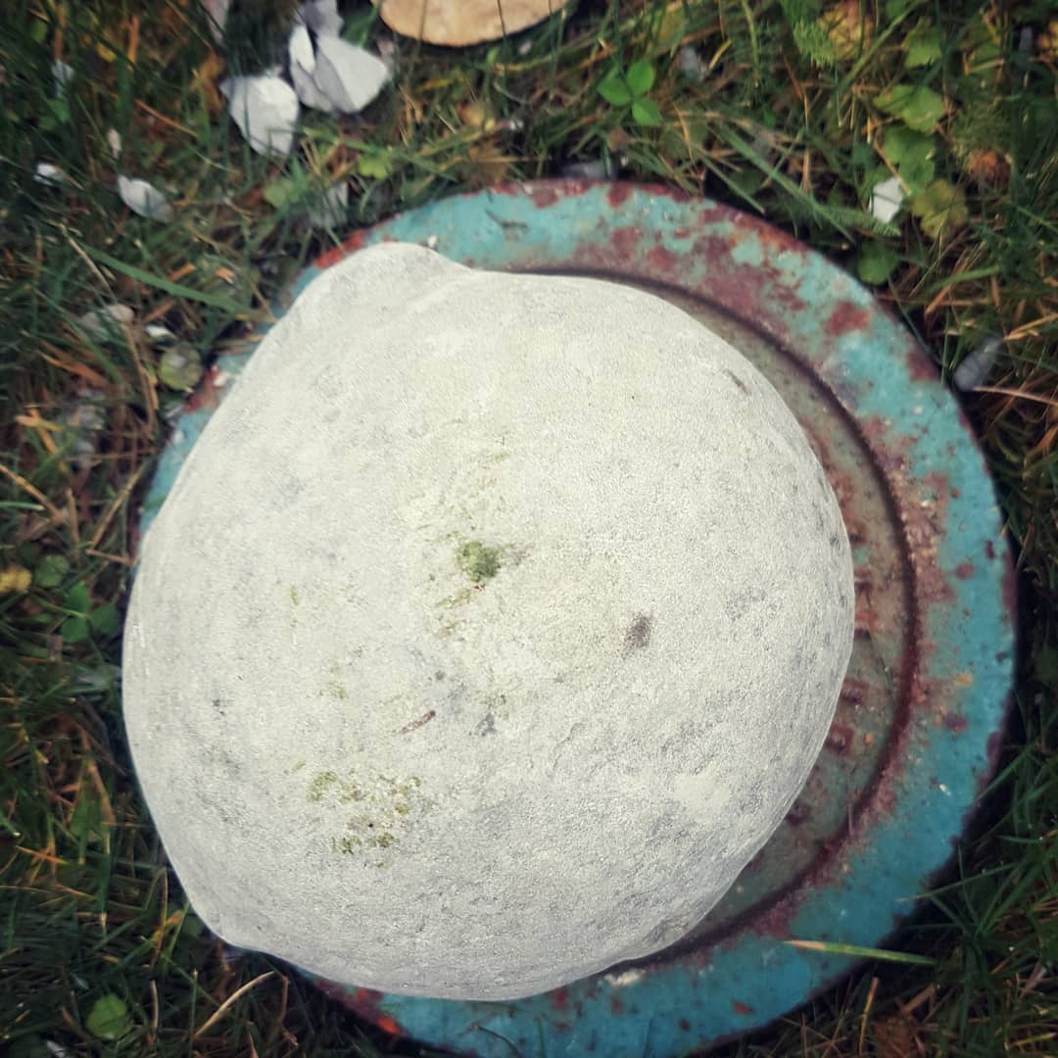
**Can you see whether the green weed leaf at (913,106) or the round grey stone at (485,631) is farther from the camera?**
green weed leaf

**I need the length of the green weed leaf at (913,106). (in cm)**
1.9

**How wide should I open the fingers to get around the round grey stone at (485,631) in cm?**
14.5

